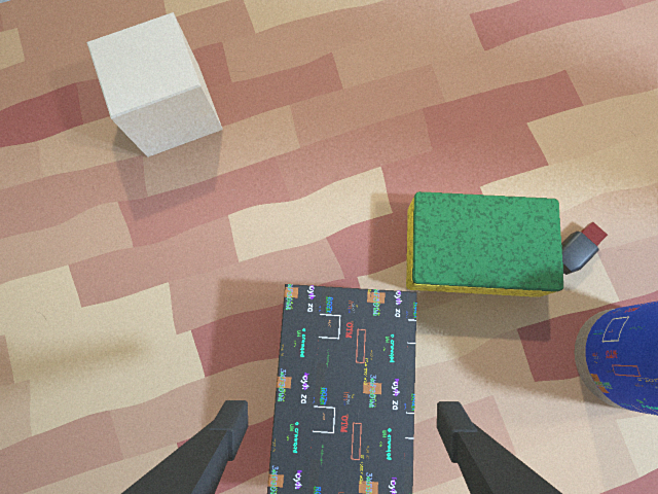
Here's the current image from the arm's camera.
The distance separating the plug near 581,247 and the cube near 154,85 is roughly 12.3 in.
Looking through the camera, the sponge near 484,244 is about 12.0 in away.
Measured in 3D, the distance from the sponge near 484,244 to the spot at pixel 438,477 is 6.2 in.
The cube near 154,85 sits 12.1 in from the camera.
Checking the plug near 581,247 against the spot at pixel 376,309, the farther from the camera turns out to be the plug near 581,247.
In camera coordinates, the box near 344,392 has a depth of 10.5 in.
